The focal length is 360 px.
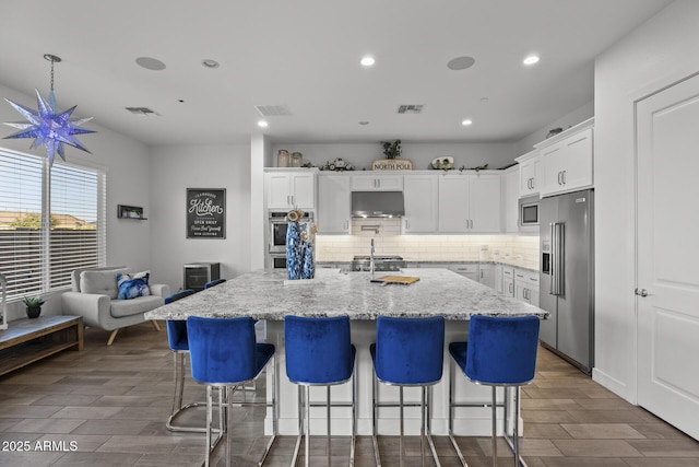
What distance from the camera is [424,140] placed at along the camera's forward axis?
6137 mm

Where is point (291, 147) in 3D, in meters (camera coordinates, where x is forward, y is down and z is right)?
(6.39, -1.55, -1.05)

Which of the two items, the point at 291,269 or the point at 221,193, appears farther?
the point at 221,193

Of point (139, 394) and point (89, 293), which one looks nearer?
point (139, 394)

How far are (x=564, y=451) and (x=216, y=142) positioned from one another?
621 cm

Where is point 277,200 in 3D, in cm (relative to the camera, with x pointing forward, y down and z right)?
(585, -54, -118)

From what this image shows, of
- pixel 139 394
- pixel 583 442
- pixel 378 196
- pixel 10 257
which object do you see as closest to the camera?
pixel 583 442

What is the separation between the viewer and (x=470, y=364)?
6.32 ft

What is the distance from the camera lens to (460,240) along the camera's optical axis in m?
6.33

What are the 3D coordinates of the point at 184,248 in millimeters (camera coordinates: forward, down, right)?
(6414, 276, -2987)

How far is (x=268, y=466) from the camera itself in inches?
84.0

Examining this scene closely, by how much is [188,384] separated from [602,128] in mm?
4427

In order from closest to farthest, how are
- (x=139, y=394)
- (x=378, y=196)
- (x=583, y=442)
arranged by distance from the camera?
1. (x=583, y=442)
2. (x=139, y=394)
3. (x=378, y=196)

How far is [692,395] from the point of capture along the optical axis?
237 centimetres

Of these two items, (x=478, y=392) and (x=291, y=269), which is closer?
(x=478, y=392)

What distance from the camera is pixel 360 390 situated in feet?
8.04

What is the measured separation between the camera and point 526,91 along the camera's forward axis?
401cm

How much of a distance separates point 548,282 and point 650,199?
1598 millimetres

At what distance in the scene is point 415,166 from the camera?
6.35 meters

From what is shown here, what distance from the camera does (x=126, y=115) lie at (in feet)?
15.8

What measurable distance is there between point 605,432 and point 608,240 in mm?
1544

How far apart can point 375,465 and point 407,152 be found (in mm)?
5152

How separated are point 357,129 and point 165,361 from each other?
4.00 meters
